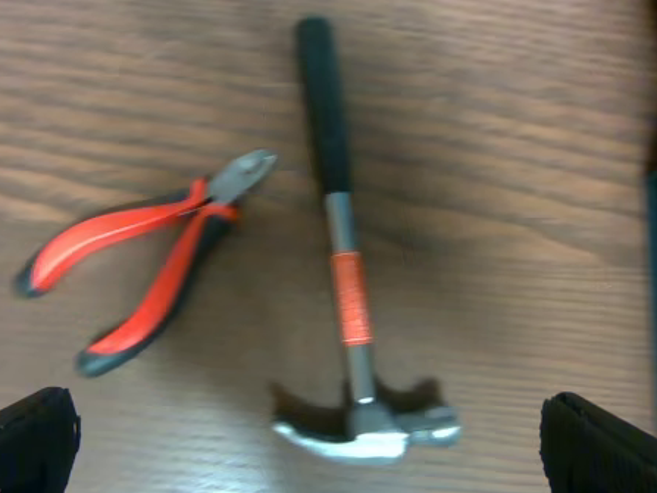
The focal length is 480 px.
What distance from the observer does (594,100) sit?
0.722ft

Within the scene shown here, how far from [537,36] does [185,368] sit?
21.4 centimetres

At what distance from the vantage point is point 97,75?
0.204 meters

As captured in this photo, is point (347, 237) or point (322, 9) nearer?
point (347, 237)

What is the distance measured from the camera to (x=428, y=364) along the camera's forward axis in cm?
19.1

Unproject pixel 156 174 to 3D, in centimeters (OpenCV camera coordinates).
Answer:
(-7.2, -3.0, 19.7)

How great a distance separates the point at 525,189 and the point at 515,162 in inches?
0.49

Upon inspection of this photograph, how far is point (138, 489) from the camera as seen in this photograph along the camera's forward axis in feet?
0.568

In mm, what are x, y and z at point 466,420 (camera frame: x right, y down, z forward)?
(54, 68, 187)

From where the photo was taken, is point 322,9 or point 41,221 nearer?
point 41,221

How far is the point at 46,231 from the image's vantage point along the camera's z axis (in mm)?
189

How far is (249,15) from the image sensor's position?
21.5cm

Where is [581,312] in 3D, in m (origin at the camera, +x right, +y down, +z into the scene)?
(0.104, 0.027, 0.200)

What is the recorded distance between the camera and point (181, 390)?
0.595ft

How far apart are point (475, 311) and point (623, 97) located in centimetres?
12.3

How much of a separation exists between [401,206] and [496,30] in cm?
9.8

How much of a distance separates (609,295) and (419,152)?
3.89 inches

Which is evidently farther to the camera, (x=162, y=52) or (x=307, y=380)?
(x=162, y=52)

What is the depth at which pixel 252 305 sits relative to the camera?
19.0 centimetres

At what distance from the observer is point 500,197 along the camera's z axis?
207 millimetres

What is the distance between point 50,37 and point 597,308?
26.3 centimetres
